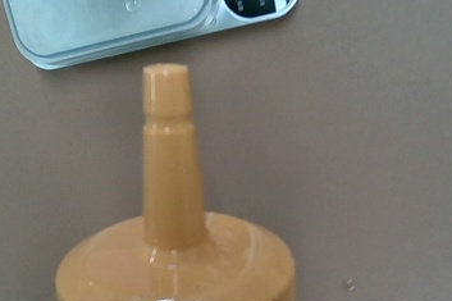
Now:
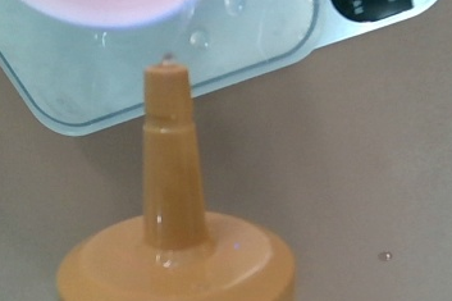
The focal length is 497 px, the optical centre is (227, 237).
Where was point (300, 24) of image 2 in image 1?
[196, 2]
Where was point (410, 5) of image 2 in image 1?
[274, 10]
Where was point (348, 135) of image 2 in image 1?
[240, 120]
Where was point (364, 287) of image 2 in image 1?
hidden
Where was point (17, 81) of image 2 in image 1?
[10, 16]
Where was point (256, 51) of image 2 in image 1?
[167, 17]
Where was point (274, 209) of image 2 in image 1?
hidden
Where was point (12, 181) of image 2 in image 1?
out of view
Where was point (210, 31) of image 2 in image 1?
out of view
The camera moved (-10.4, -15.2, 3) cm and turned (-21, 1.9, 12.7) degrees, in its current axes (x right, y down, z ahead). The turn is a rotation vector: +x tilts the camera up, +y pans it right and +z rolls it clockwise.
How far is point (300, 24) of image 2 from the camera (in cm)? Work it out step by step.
Same point in image 1: (196, 2)
Lens distortion: small
With the camera's turn undone = (196, 2) rotated by (21, -1.9, -12.7) degrees = (76, -263)
Parallax in y = -263 - 24 = -287 px
Pixels from centre = -263 - 237 = -500 px
Depth = (focal length * move down - pixels from centre * move ahead) / parallax = (497 * (-15.2) - (-500) * 3) / (-287) = (-7554.4 - (-1500)) / (-287) = -6054.4 / (-287) = 21.1 cm
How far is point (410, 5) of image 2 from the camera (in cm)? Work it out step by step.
Same point in image 1: (274, 10)
Lens distortion: small
With the camera's turn undone = (274, 10) rotated by (21, -1.9, -12.7) degrees = (178, -273)
Parallax in y = -273 - 5 = -278 px
Pixels from centre = -273 - 237 = -510 px
Depth = (focal length * move down - pixels from centre * move ahead) / parallax = (497 * (-15.2) - (-510) * 3) / (-278) = (-7554.4 - (-1530)) / (-278) = -6024.4 / (-278) = 21.7 cm
